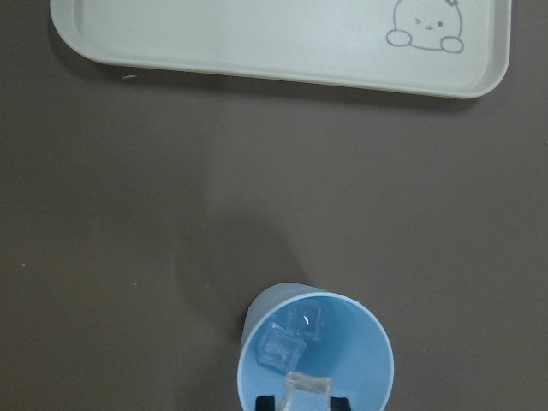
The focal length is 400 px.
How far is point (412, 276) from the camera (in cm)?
28.4
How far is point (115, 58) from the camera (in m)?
0.246
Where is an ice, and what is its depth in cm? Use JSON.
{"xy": [280, 350], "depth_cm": 25.9}
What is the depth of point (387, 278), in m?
0.281
